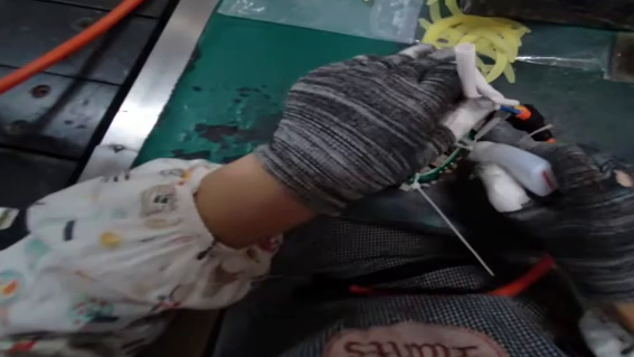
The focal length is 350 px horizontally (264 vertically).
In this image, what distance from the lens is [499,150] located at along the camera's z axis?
20.9cm

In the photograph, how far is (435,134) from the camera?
0.178 meters

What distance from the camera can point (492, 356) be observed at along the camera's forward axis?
0.246 metres

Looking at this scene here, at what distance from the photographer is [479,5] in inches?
11.25

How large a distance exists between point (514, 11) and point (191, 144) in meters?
0.356

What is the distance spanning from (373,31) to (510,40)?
14.0 centimetres

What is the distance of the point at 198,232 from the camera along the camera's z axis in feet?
0.667

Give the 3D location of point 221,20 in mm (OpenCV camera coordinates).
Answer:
(-97, -215, 358)

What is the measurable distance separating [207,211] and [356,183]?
0.252ft

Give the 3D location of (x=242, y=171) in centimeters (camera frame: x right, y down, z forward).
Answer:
(-3.6, -0.6, 19.8)

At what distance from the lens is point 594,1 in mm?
253

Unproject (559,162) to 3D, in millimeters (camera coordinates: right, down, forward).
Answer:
(131, -10, 168)

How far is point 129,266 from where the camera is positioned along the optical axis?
19.6 cm

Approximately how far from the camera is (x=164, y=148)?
1.213 feet

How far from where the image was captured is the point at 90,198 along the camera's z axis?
9.14 inches
